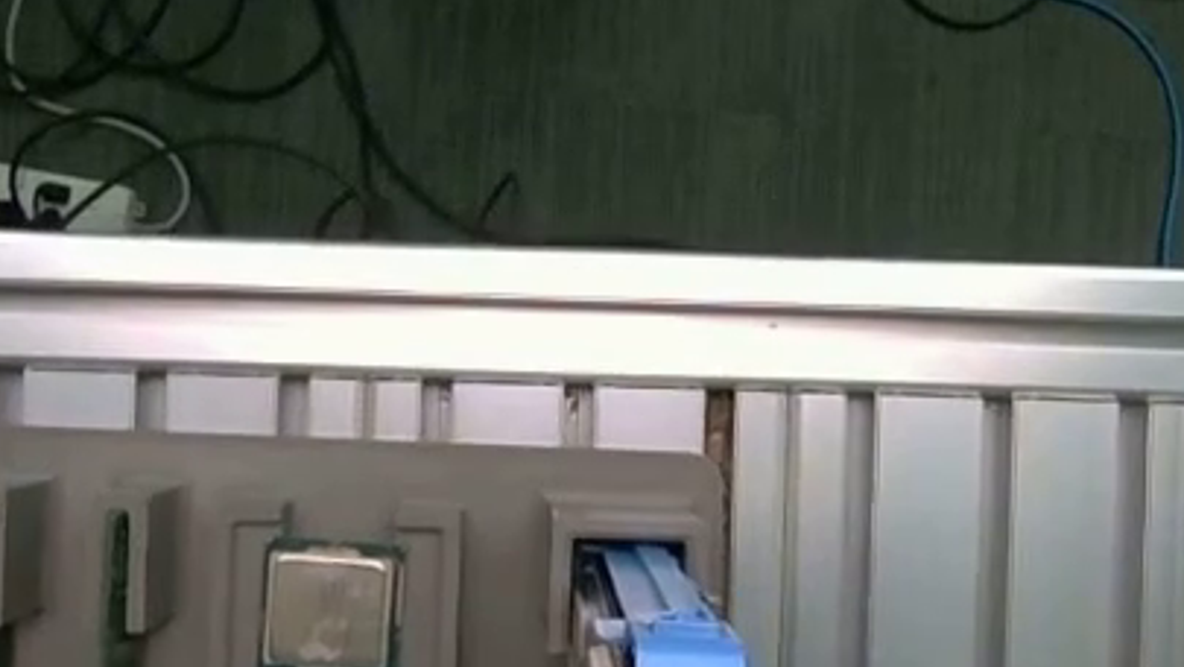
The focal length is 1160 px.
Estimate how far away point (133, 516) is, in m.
0.292
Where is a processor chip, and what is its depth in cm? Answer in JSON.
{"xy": [328, 589], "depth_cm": 30.4}
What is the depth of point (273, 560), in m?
0.305
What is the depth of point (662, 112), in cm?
117.7
